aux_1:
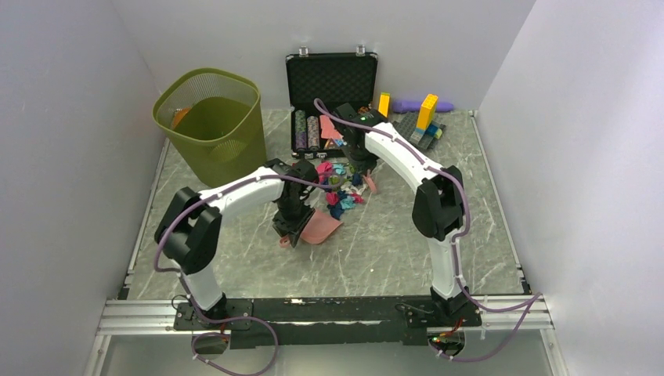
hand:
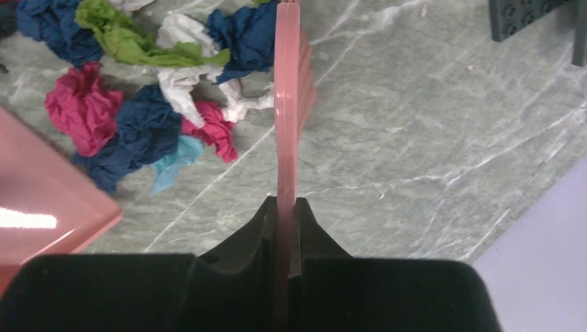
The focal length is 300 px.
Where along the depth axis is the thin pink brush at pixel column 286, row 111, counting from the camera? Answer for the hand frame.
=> 13.0 cm from the camera.
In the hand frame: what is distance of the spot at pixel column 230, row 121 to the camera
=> 23.7 cm, roughly.
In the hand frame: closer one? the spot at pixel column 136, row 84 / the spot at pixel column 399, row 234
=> It's the spot at pixel column 136, row 84.
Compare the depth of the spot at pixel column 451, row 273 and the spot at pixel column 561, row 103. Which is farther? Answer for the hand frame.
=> It's the spot at pixel column 561, row 103.
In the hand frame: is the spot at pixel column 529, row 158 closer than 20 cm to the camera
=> no
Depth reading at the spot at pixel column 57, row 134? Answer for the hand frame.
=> It's roughly 21.2 cm from the lens.
